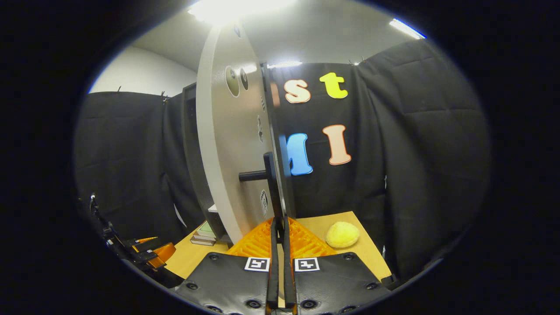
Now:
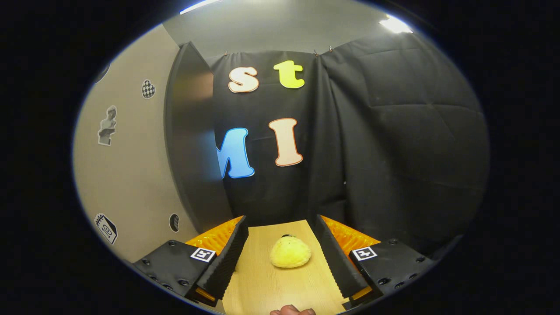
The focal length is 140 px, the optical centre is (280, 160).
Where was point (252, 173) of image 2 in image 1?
[310, 171]
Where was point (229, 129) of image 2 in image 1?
[291, 134]
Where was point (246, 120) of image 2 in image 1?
[304, 126]
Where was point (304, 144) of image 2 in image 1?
[351, 146]
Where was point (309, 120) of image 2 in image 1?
[355, 125]
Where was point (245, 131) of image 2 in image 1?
[304, 136]
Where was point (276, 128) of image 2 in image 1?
[329, 133]
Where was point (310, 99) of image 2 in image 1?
[354, 107]
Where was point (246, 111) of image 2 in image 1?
[303, 119]
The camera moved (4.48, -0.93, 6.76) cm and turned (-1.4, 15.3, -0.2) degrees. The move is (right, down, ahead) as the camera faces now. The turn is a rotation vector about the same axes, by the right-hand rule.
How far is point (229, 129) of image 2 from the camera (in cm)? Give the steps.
Same point in image 1: (291, 134)
Lens distortion: too large to triangulate
Estimated depth: about 28.6 cm
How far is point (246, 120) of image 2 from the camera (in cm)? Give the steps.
Same point in image 1: (304, 126)
Lens distortion: too large to triangulate
Estimated depth: about 29.2 cm
